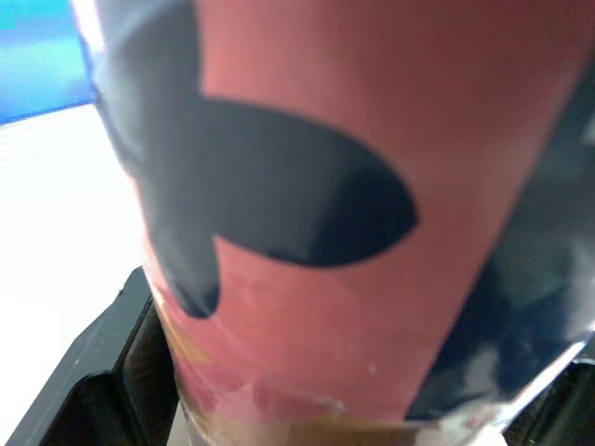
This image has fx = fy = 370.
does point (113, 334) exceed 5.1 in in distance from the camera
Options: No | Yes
No
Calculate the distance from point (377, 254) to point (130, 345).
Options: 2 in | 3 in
2 in
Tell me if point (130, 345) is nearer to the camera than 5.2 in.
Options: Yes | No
Yes
